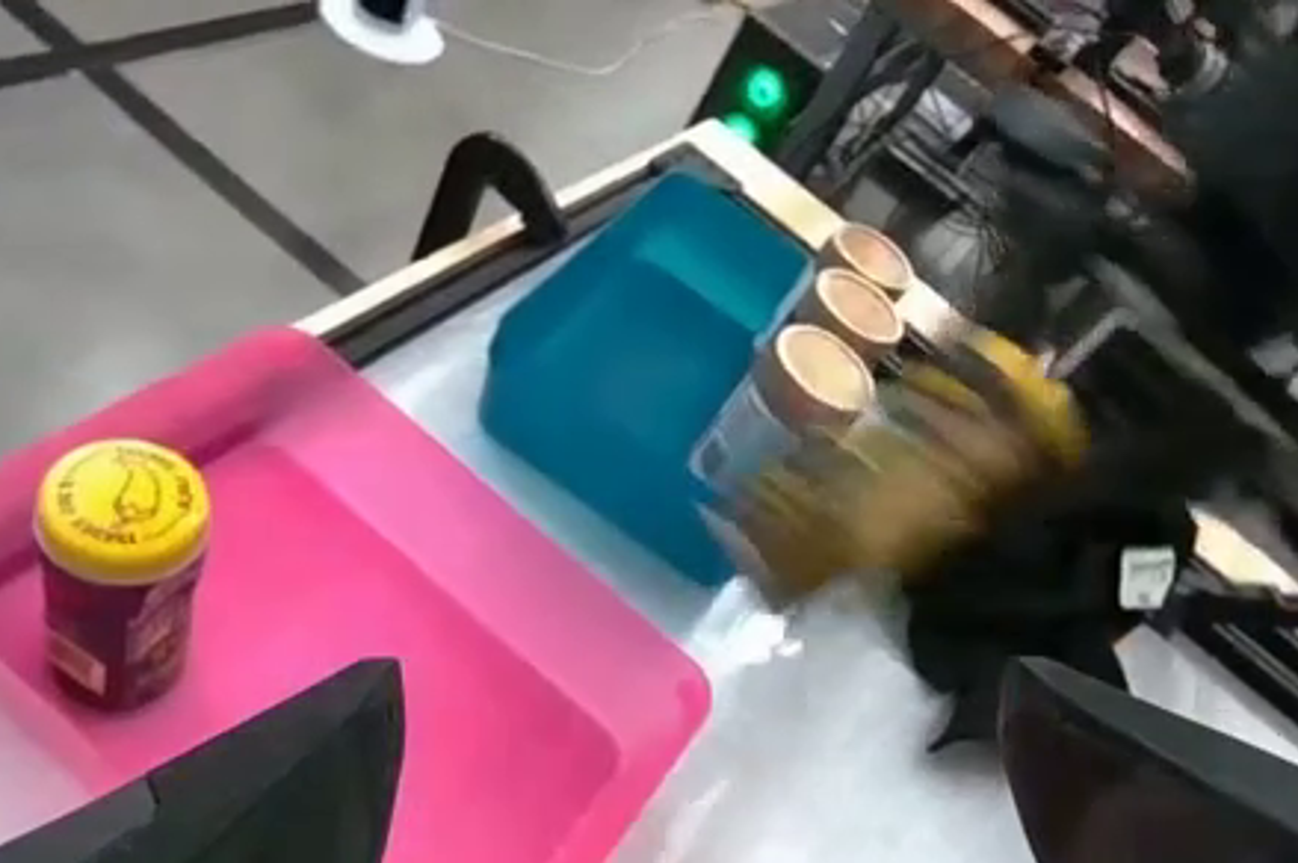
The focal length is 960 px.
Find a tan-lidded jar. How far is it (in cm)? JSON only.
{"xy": [844, 305], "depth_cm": 53.9}
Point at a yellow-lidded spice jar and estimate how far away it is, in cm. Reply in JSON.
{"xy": [122, 515], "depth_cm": 29.1}
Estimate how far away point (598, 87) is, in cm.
267.6
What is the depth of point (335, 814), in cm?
8.6
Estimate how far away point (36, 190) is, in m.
1.643
